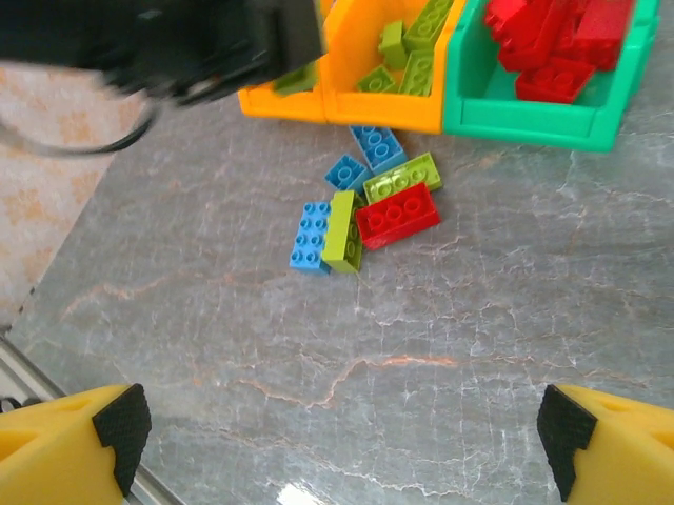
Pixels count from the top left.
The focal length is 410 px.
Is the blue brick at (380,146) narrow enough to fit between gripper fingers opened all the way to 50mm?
Yep
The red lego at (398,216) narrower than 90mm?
Yep
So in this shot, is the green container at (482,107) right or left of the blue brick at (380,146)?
Right
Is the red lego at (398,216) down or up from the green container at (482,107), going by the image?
Down
